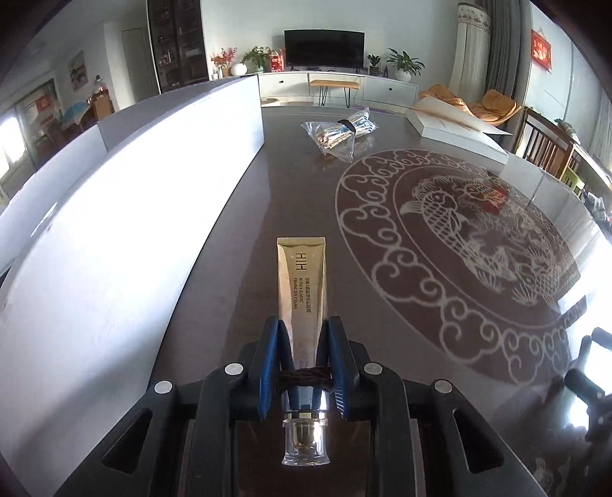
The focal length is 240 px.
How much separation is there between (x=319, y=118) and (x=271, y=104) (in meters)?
2.27

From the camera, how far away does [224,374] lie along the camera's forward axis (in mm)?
71

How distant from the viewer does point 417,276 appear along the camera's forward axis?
153 mm

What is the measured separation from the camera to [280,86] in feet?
6.98

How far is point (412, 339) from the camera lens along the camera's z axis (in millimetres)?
126

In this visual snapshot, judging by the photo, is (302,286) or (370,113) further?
(370,113)

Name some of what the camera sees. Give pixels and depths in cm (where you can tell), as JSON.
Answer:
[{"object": "television", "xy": [323, 48]}, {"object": "gold eye-cream tube", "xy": [301, 283], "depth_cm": 11.2}, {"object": "long white box", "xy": [153, 199], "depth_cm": 10.5}, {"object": "flat white box", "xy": [455, 132], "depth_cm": 31.3}, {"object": "dark hair tie", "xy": [303, 377]}, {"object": "clear cap", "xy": [306, 444]}]

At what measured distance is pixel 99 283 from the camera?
2.88 inches

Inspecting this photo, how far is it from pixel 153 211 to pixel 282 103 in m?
2.73

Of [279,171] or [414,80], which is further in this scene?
[414,80]

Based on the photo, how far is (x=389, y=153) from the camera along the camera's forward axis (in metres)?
0.28

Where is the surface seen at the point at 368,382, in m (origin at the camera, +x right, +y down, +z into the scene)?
(0.023, 0.039, 0.069)

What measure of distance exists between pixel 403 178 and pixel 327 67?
109.39 inches

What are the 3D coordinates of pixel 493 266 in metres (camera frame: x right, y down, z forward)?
(0.170, 0.001, 0.156)

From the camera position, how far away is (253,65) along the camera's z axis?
2.01 metres

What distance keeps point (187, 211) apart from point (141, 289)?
0.207 feet

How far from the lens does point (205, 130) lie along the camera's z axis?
143 mm

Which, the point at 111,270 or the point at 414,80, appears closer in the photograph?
the point at 111,270
